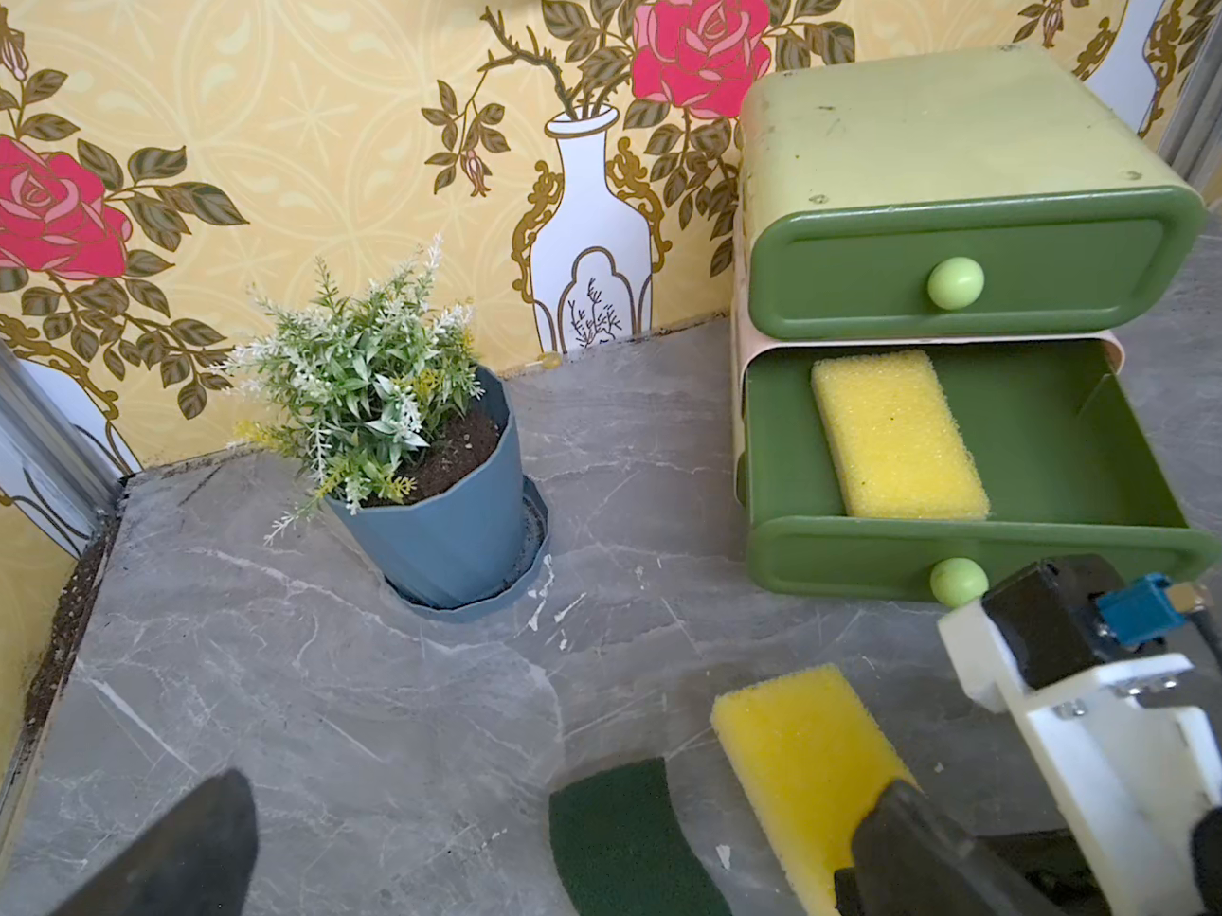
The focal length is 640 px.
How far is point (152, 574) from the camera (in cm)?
53.2
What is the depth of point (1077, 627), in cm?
19.2
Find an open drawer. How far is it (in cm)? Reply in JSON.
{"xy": [1058, 437], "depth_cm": 34.0}
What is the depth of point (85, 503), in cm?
61.3
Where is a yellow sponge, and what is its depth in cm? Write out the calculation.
Position in the image: (899, 437)
Edge pixels: (831, 458), (956, 423)
Apparent span = √((956 - 831)² + (458 - 423)²) = 130 px
True span ≈ 6.4 cm
Depth = focal length × true span / apparent span = 640 × 6.4 / 130 = 31.5 cm
